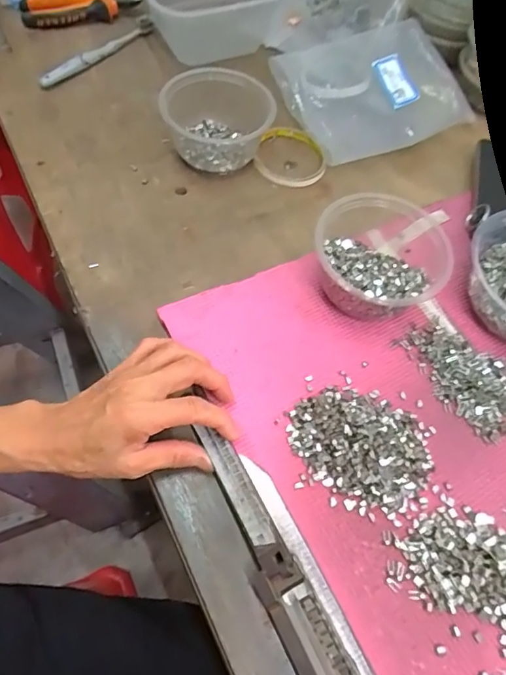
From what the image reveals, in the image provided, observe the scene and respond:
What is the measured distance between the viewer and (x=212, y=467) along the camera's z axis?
14.54 inches

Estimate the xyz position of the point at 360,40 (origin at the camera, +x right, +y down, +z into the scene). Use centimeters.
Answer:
(13.5, -37.1, 62.2)

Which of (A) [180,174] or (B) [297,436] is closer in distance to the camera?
(B) [297,436]

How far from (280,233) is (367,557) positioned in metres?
0.30

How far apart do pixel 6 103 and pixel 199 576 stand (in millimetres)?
537

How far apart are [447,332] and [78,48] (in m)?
0.54

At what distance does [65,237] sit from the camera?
18.74 inches

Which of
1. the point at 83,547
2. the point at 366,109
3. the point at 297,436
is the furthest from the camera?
the point at 83,547

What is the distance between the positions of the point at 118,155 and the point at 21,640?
471 mm

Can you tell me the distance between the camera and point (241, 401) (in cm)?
39.7

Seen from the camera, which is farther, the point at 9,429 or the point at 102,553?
the point at 102,553

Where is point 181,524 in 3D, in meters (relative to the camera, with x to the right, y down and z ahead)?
(-0.052, 0.136, 0.362)

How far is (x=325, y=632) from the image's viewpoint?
31.6 centimetres

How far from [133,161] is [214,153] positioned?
87 mm

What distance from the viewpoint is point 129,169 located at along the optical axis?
1.719 feet

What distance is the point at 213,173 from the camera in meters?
0.53

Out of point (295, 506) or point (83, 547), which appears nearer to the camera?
point (295, 506)

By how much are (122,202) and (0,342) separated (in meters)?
0.66

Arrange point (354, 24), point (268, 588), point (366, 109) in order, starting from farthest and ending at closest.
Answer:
point (354, 24) → point (366, 109) → point (268, 588)

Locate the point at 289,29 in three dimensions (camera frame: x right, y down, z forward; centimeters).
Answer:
(5.1, -42.7, 69.0)

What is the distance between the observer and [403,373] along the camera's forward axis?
1.395ft

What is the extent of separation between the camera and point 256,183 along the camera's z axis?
0.53 meters

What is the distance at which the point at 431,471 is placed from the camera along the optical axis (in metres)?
0.38
